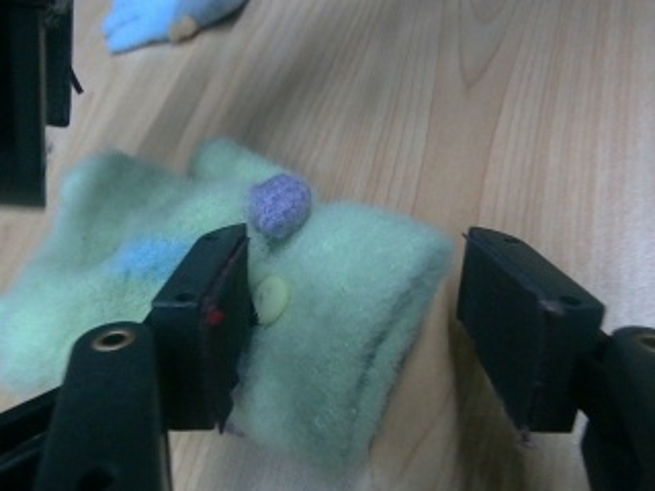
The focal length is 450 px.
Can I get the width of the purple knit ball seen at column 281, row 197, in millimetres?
13 millimetres
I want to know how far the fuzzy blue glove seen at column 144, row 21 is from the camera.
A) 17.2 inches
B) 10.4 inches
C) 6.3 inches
B
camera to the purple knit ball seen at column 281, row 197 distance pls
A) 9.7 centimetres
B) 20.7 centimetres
A
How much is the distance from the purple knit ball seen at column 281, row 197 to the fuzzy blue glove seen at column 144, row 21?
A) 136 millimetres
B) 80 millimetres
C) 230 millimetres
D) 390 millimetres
C
